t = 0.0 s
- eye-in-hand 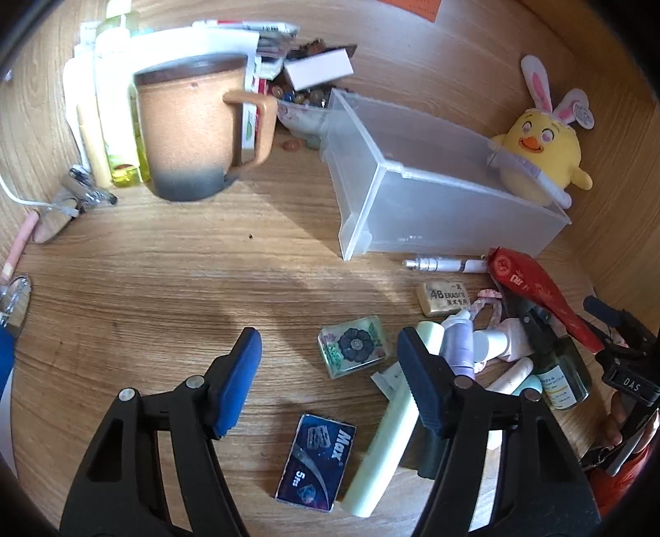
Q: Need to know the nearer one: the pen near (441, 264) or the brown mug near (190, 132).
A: the brown mug
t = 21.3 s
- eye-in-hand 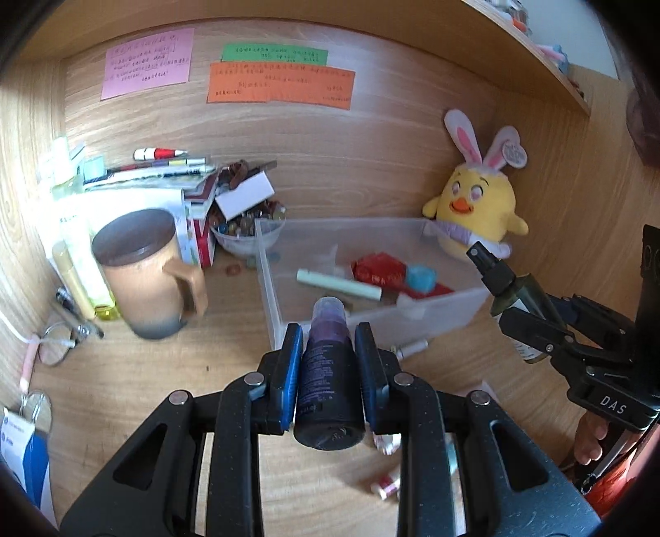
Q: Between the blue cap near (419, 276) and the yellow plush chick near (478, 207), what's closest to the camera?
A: the blue cap
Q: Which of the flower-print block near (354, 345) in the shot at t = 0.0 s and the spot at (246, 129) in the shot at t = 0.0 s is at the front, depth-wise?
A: the flower-print block near (354, 345) in the shot at t = 0.0 s
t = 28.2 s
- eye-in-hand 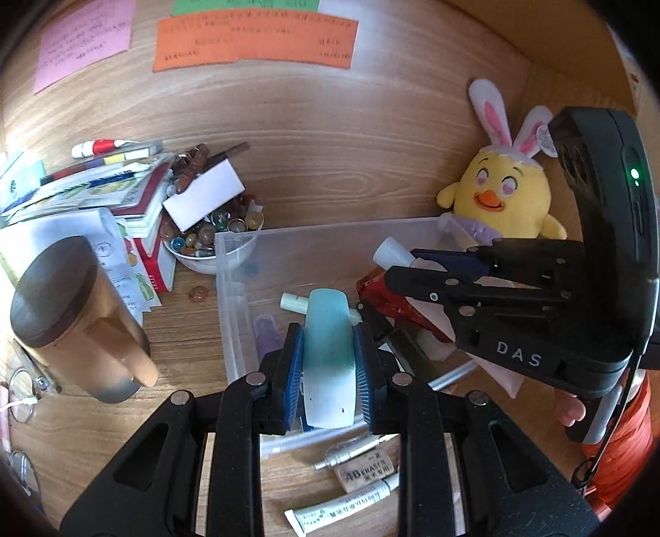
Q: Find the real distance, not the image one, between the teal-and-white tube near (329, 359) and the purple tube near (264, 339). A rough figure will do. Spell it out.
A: one hundred one millimetres
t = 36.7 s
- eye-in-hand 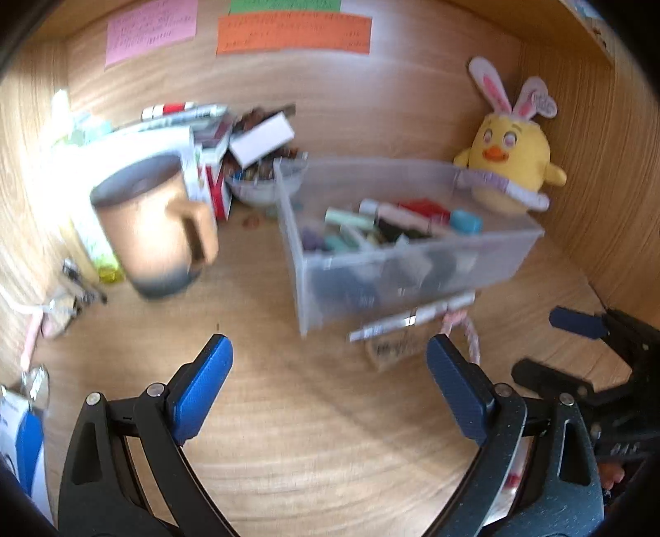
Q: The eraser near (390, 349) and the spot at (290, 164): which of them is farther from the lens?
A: the spot at (290, 164)
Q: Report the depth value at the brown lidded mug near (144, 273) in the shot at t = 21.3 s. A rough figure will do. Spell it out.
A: one hundred sixty-nine millimetres
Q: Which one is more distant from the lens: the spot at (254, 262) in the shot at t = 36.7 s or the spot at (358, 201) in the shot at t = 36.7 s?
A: the spot at (358, 201) in the shot at t = 36.7 s
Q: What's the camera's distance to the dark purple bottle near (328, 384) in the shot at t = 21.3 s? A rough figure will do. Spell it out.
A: eighty-five millimetres
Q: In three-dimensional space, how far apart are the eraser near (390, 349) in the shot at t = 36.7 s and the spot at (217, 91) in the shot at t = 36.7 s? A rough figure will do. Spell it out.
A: three hundred sixty-six millimetres
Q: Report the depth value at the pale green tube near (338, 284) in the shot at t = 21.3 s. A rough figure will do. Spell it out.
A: three hundred eleven millimetres
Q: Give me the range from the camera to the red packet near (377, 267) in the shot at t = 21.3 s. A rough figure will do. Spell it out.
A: three hundred twenty-six millimetres
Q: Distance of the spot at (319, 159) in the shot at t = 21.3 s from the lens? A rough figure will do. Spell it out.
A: three hundred seventy-three millimetres
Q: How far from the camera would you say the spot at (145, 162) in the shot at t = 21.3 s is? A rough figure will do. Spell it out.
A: two hundred fifty-three millimetres
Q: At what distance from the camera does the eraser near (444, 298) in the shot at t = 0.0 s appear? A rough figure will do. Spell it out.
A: one hundred sixty-two millimetres
